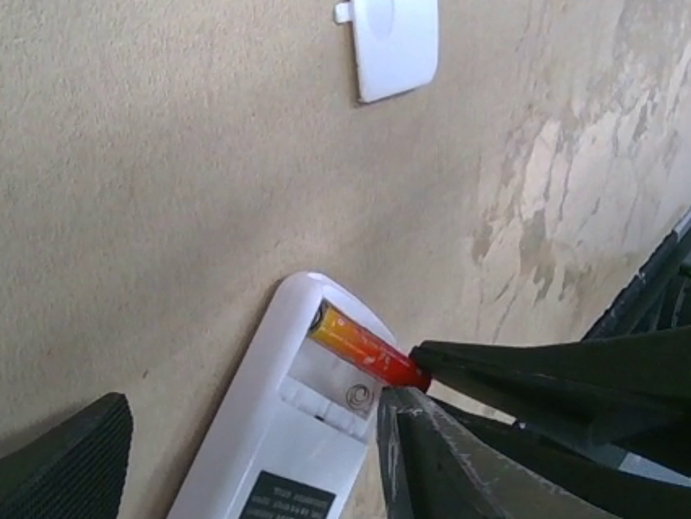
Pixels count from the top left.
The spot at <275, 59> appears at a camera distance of 6.7 inches.
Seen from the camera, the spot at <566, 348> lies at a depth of 6.7 inches.
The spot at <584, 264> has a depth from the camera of 14.2 inches.
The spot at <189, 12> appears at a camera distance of 5.9 inches.
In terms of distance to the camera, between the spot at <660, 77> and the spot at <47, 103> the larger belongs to the spot at <660, 77>.
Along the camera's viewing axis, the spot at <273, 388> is 6.7 inches out.
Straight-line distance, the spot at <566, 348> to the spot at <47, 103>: 5.0 inches.
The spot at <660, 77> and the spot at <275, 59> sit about 11.7 inches from each other.
